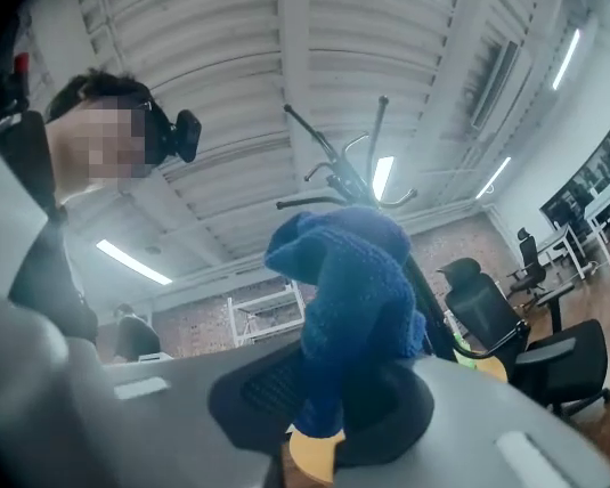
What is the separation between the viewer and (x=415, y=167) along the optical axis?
210.6 centimetres

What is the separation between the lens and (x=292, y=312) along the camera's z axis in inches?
106.78

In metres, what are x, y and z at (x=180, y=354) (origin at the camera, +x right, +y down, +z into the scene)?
(-2.288, 1.918, 2.469)

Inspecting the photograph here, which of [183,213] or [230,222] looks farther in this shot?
[230,222]

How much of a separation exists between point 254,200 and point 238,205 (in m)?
0.235

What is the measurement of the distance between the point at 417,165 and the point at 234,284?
3583mm

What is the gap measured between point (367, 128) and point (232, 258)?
3.016 metres

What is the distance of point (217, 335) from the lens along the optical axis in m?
2.618

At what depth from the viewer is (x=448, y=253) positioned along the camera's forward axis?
9.620 ft

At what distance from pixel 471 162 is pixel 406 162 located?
1.328 meters

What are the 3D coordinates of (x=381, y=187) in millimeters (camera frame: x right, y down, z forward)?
(864, -660, 1817)

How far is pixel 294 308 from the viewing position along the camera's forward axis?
274.5cm

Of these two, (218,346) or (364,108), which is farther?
(218,346)

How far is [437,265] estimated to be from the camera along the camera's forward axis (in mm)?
2841

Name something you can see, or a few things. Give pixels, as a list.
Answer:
- rack (341, 172)
- cloth (352, 305)

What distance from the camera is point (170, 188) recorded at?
1737 millimetres

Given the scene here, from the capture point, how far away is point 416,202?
3183mm

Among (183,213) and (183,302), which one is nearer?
(183,213)
